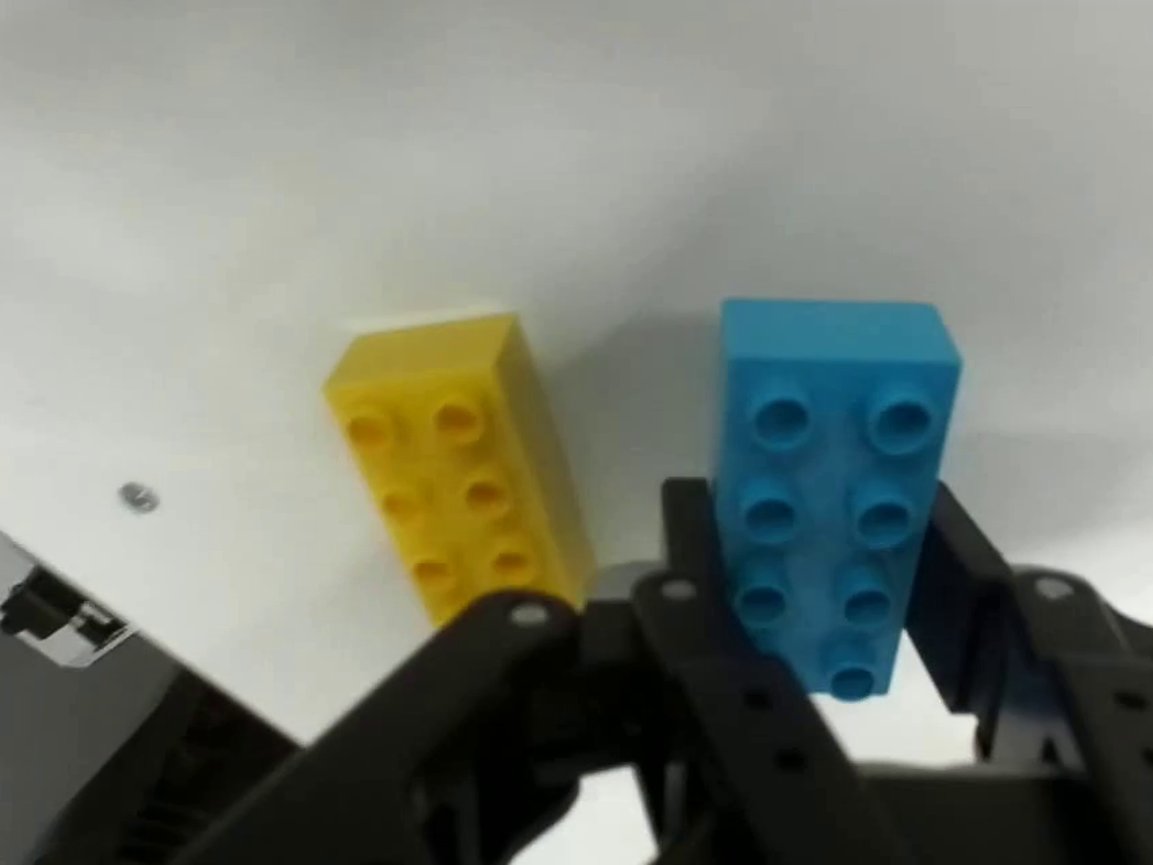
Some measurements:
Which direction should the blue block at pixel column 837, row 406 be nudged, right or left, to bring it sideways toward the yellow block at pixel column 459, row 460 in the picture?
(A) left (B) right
(A)
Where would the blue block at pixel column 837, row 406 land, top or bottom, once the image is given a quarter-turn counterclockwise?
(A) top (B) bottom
(A)
